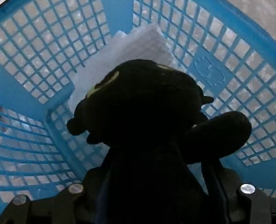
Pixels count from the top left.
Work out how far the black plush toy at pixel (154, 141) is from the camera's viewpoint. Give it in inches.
3.6 inches
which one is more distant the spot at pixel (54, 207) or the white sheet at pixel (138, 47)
The white sheet at pixel (138, 47)
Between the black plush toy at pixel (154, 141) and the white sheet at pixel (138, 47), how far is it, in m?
0.092 meters
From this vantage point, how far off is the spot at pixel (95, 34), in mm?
188 millimeters
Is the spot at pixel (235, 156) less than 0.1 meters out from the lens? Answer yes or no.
No
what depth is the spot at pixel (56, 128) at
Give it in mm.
204 millimeters
